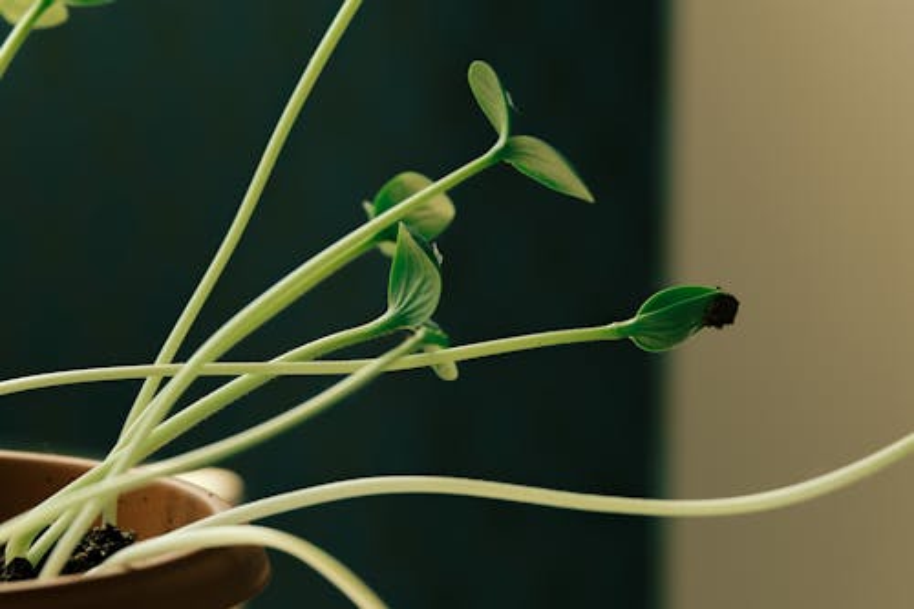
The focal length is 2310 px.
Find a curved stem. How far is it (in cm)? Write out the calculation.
Position in the image: (563, 494)
Edge pixels: (174, 533), (909, 450)
Size in pixels = √((909 − 174)² + (533 − 450)²) = 740 px
Real size ≈ 13.5 cm
Depth = focal length × real size / size in pixels = 2310 × 13.5 / 740 = 42.1 cm
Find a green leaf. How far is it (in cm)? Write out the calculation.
Position in the image: (680, 315)
Edge pixels: (629, 331), (735, 299)
Size in pixels = √((735 − 629)² + (331 − 299)²) = 111 px
Real size ≈ 2.2 cm
Depth = focal length × real size / size in pixels = 2310 × 2.2 / 111 = 45.8 cm
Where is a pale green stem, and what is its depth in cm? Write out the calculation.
Position in the image: (284, 299)
Edge pixels: (112, 470), (496, 149)
Size in pixels = √((496 − 112)² + (470 − 149)²) = 500 px
Real size ≈ 10.1 cm
Depth = focal length × real size / size in pixels = 2310 × 10.1 / 500 = 46.7 cm
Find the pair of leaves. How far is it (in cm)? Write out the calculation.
Position in the image: (523, 145)
Edge pixels: (468, 70), (587, 202)
Size in pixels = √((587 − 468)² + (202 − 70)²) = 178 px
Real size ≈ 3.6 cm
Depth = focal length × real size / size in pixels = 2310 × 3.6 / 178 = 46.7 cm
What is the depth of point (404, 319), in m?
0.447
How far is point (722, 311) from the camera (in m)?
0.458
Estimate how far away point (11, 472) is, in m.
0.482
